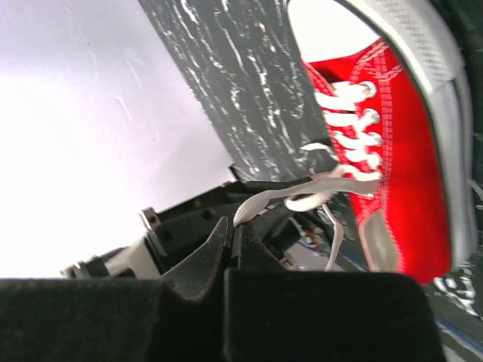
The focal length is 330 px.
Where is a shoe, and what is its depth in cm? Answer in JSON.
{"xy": [377, 44], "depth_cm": 16.0}
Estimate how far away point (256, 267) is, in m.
0.085
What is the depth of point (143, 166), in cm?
78.4
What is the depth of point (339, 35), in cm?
17.1
